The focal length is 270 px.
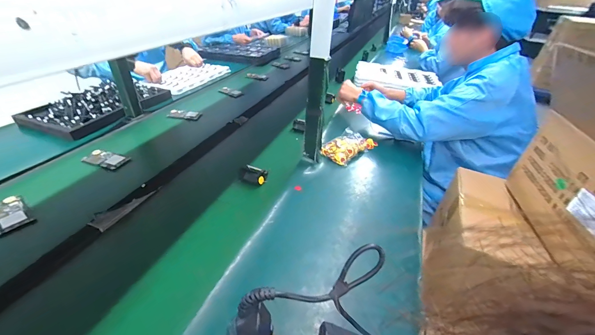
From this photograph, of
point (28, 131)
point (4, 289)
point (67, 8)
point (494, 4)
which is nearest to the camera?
point (4, 289)

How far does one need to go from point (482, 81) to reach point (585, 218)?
48.1 centimetres

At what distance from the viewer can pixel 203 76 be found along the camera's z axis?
4.489ft

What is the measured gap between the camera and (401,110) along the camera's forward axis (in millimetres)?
888

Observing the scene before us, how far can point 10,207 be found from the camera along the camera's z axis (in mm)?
601

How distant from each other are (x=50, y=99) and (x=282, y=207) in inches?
39.91

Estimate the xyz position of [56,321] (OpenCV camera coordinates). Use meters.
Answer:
(-0.477, 0.305, 0.532)

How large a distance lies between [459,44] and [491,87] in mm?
239

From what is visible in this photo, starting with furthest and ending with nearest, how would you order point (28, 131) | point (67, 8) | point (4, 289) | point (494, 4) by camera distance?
1. point (28, 131)
2. point (494, 4)
3. point (67, 8)
4. point (4, 289)

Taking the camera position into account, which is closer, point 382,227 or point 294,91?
point 382,227

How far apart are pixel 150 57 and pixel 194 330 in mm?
1473

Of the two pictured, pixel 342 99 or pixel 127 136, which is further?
pixel 342 99

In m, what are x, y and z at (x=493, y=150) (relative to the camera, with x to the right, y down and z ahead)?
(0.653, -0.055, 0.894)

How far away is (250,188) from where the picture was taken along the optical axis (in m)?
0.69

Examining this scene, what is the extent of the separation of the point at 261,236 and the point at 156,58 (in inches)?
53.64

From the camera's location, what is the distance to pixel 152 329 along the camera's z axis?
1.556ft

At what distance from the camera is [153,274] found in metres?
0.52

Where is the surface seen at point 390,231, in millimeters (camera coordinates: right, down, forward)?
(213, 146, 614)

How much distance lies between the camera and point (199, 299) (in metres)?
0.55

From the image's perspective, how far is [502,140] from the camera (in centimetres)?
86.9

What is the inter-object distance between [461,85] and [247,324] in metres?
0.91

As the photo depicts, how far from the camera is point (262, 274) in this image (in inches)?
19.55

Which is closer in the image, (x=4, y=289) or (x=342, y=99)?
(x=4, y=289)
